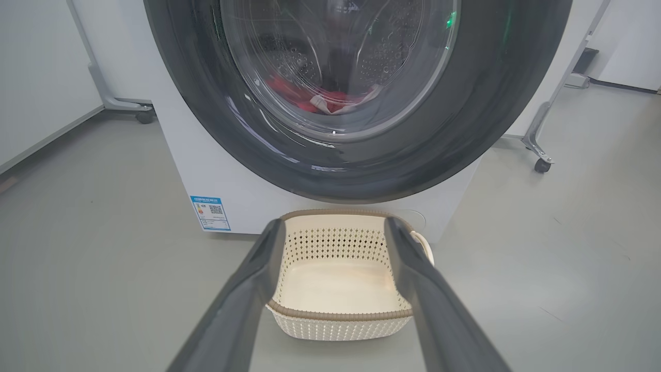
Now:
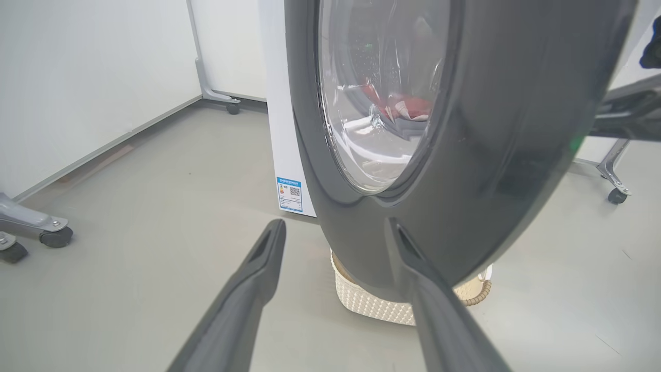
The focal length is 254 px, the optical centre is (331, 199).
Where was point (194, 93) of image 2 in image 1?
[94, 105]
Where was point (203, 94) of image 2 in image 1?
[105, 104]
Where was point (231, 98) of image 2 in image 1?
[140, 105]
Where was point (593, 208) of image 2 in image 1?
[521, 179]
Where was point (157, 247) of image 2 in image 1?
[50, 305]
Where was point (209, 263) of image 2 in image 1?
[118, 313]
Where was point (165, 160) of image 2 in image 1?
[59, 191]
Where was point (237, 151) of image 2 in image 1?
[152, 167]
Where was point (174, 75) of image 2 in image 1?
[60, 85]
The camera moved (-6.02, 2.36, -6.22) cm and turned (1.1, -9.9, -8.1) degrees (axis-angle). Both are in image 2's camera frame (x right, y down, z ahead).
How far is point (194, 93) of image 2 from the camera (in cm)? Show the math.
In image 1: (94, 105)
Lens distortion: too large to triangulate
Depth ≈ 113.0 cm
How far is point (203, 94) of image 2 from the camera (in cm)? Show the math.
In image 1: (105, 104)
Lens distortion: too large to triangulate
Depth ≈ 117.3 cm
